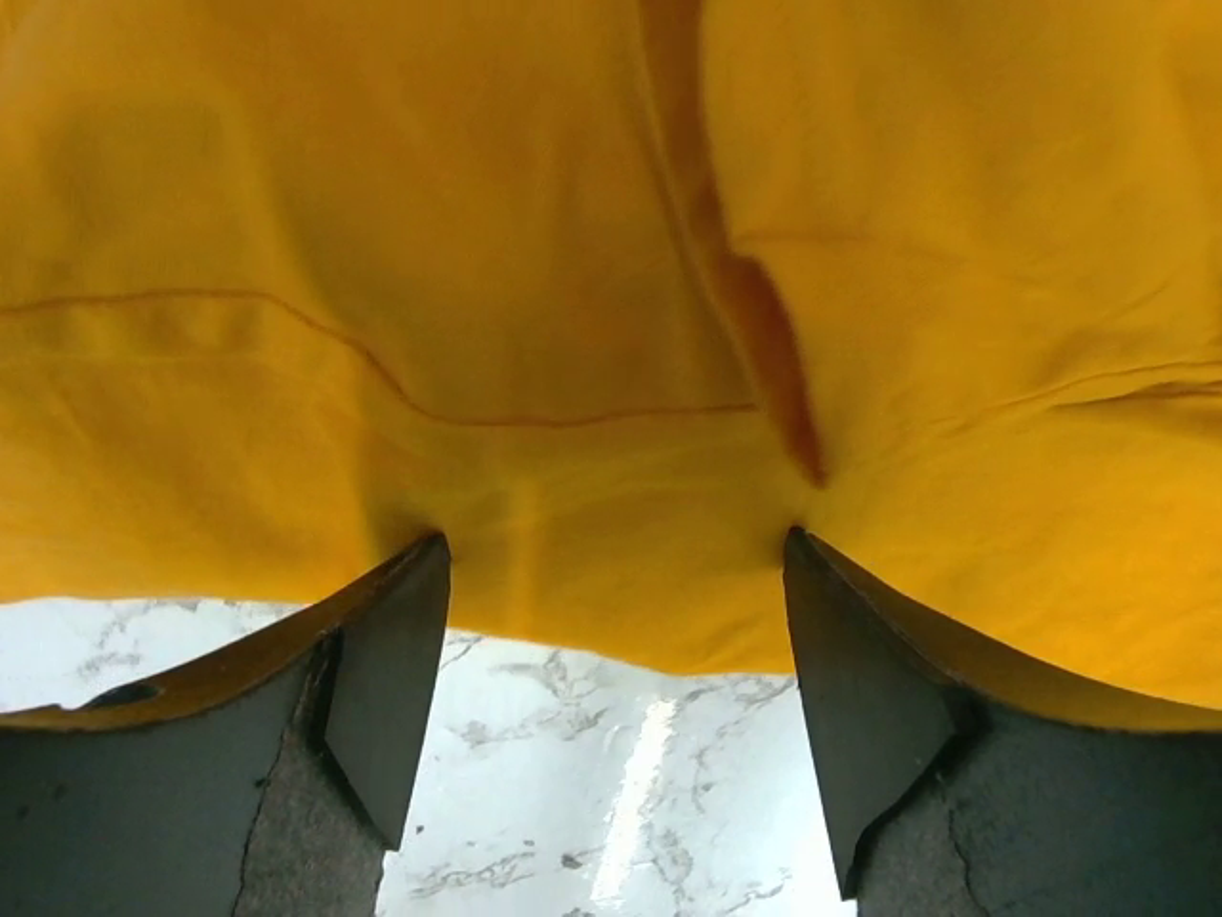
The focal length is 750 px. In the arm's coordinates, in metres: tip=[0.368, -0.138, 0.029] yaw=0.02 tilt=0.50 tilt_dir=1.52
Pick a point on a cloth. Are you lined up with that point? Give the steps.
Cloth: at (608, 295)
Spot straight below the gripper: (613, 554)
Offset right in the picture ≈ -0.001 m
Offset up in the picture ≈ 0.052 m
Picture right, in the arm's axes = (cos(yaw), sin(yaw)) = (cos(0.02), sin(0.02)) = (1.000, 0.020)
Picture up, in the arm's axes = (-sin(yaw), cos(yaw)) = (-0.020, 1.000)
Move = offset right × picture right + offset up × picture up = -0.001 × (1.000, 0.020) + 0.052 × (-0.020, 1.000) = (-0.002, 0.052) m
Target = tip + move = (0.368, -0.138) + (-0.002, 0.052) = (0.366, -0.086) m
Distance to move = √((-0.002)² + 0.052²) = 0.052 m
Lined up (within 0.02 m)? 0.052 ≥ 0.02, so no
